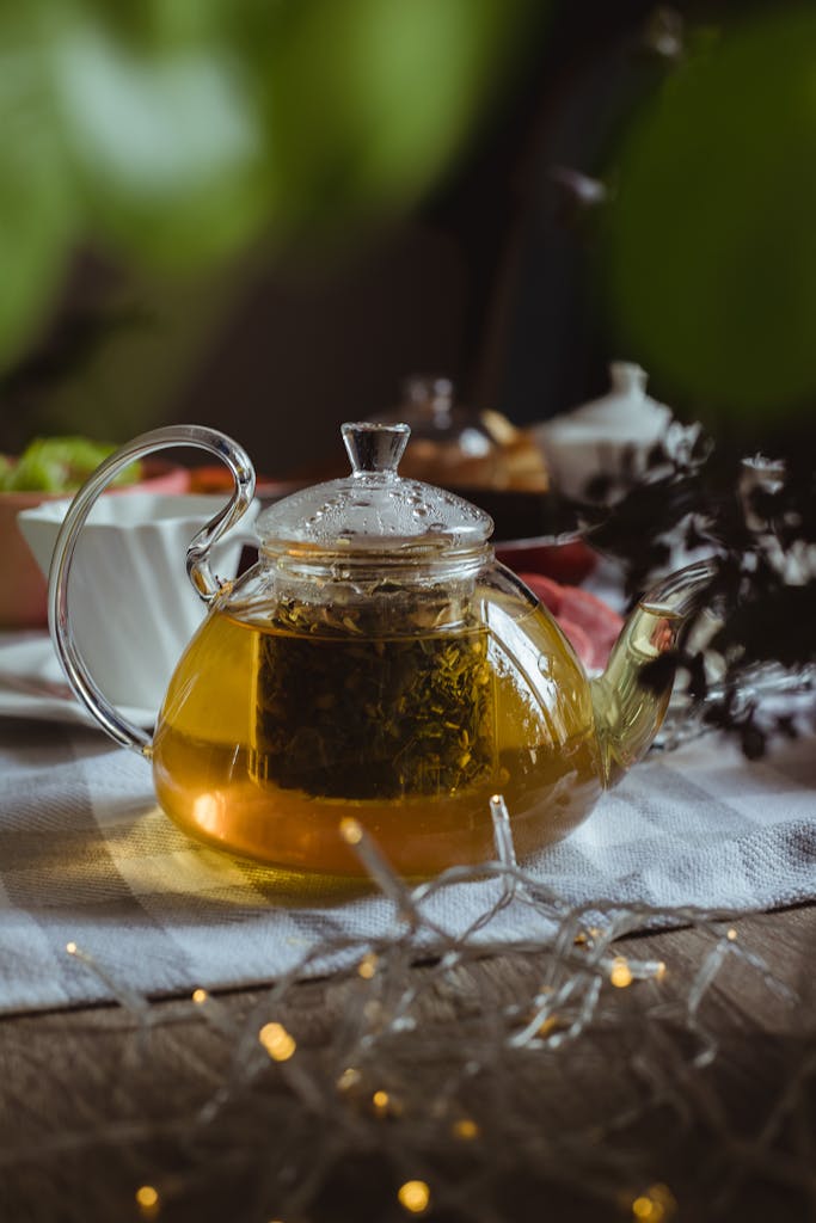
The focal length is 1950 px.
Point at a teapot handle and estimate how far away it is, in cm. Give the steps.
Pixel: (195, 557)
Endpoints: (78, 696), (200, 424)
Size in pixels = sqrt((200 - 78)^2 + (696 - 424)^2) = 298 px
Physical size: about 9.7 cm
Depth = focal length * physical size / size in pixels = 1950 * 9.7 / 298 = 63.5 cm
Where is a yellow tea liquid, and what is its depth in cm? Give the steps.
Pixel: (373, 788)
Endpoints: (153, 753), (594, 742)
Size in pixels = sqrt((594 - 153)^2 + (753 - 742)^2) = 441 px
Physical size: about 13.4 cm
Depth = focal length * physical size / size in pixels = 1950 * 13.4 / 441 = 59.3 cm
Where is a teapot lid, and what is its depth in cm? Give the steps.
Pixel: (373, 505)
Endpoints: (265, 510), (489, 515)
Size in pixels = sqrt((489 - 265)^2 + (515 - 510)^2) = 224 px
Physical size: about 7.0 cm
Depth = focal length * physical size / size in pixels = 1950 * 7.0 / 224 = 60.9 cm
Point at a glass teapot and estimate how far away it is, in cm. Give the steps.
Pixel: (376, 677)
Endpoints: (49, 609), (656, 731)
Size in pixels = sqrt((656 - 49)^2 + (731 - 609)^2) = 619 px
Physical size: about 19.1 cm
Depth = focal length * physical size / size in pixels = 1950 * 19.1 / 619 = 60.2 cm
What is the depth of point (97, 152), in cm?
26.4
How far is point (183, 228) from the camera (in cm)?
26.7
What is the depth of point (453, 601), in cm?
61.2
